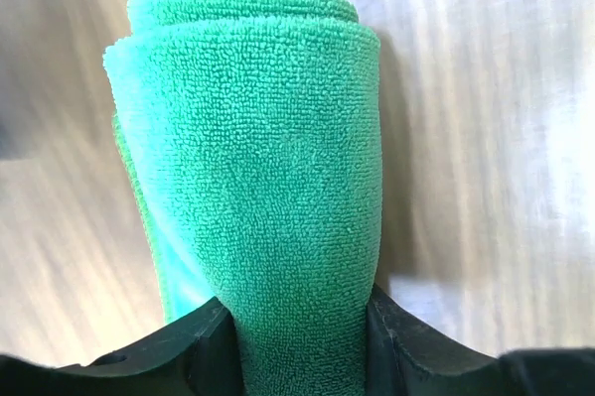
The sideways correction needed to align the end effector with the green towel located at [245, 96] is 1.2 cm to the left.
